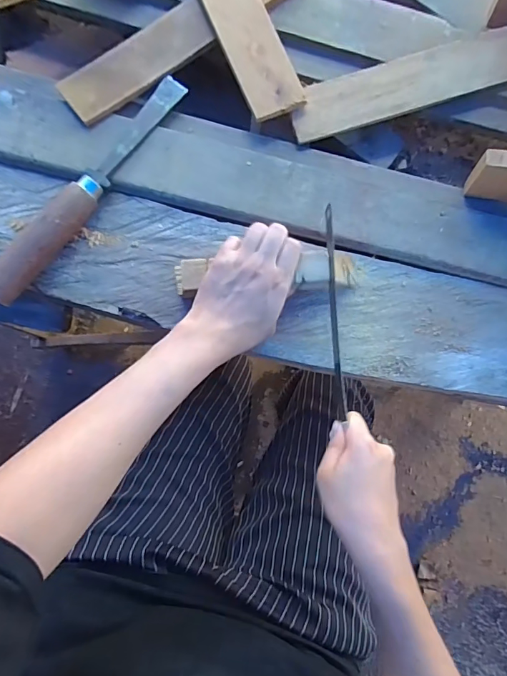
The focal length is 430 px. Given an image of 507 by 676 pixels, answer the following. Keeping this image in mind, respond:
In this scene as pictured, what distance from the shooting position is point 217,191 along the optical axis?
0.438 metres

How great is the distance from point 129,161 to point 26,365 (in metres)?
0.811

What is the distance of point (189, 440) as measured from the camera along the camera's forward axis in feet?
1.668

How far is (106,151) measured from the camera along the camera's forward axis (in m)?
0.438

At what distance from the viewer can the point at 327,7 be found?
1.540ft

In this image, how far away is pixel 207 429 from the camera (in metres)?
0.521

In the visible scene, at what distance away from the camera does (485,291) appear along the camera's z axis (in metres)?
0.445

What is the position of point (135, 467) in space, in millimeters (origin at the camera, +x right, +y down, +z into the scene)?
(-131, 147, 483)

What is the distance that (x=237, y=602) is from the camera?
15.96 inches

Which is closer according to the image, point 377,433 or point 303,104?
point 303,104

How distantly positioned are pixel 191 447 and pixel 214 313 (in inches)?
8.02

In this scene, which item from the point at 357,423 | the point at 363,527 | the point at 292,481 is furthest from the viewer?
the point at 292,481

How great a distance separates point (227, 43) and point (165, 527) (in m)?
0.485

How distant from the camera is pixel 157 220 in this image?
1.451 ft

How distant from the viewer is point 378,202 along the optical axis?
0.443 meters

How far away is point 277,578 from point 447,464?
82.1cm

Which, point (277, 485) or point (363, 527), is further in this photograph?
point (277, 485)

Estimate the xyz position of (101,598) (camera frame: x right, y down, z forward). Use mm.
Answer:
(-139, 241, 389)

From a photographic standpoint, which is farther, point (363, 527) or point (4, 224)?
point (4, 224)

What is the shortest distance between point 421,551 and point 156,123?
1095 mm

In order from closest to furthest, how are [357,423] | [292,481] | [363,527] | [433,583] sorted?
[363,527] < [357,423] < [292,481] < [433,583]

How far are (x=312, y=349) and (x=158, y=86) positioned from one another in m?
0.293

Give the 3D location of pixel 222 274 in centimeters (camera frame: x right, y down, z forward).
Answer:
(-2.5, -5.3, 37.8)
